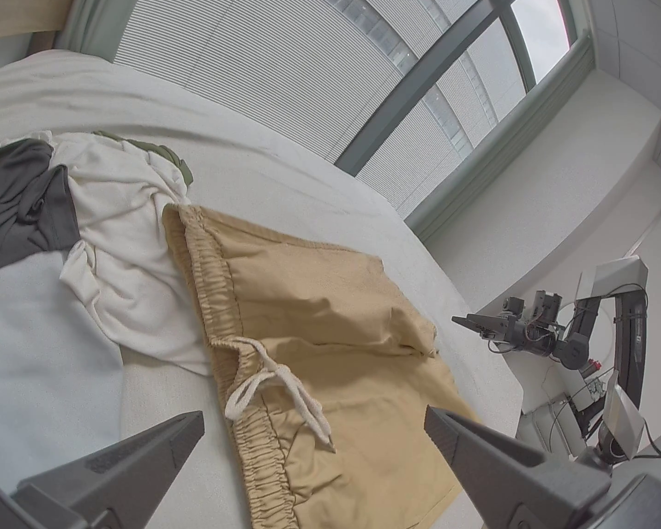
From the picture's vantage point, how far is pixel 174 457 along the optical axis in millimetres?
55

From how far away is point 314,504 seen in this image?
11.6 cm

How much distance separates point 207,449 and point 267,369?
7.4 centimetres

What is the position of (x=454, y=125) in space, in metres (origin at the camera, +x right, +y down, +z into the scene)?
(0.863, -0.972, 1.465)

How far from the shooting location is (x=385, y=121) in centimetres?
130.9

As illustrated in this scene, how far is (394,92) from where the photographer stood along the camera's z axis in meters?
1.272

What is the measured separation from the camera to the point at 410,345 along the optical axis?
0.326 meters

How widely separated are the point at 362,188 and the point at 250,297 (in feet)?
3.989

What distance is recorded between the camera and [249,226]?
0.971 ft

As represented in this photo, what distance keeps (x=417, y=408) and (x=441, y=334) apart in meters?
0.288

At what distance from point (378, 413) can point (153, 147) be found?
1.481 feet

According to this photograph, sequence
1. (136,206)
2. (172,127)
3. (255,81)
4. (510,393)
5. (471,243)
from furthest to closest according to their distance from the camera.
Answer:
(471,243) → (255,81) → (510,393) → (172,127) → (136,206)

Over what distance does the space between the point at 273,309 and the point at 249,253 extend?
0.056 metres

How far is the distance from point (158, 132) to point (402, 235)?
3.140ft

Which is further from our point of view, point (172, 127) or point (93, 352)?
point (172, 127)

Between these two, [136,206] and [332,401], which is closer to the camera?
[136,206]

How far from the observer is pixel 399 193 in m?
1.758

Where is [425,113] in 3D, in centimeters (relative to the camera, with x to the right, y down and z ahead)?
(60.4, -95.5, 135.0)

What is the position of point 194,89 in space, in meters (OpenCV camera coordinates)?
(-0.578, -0.801, 0.844)

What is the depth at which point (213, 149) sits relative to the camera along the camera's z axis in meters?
0.444

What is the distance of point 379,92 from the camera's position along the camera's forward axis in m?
1.250

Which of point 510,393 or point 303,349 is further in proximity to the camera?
point 510,393

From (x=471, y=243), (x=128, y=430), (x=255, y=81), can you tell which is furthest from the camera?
(x=471, y=243)
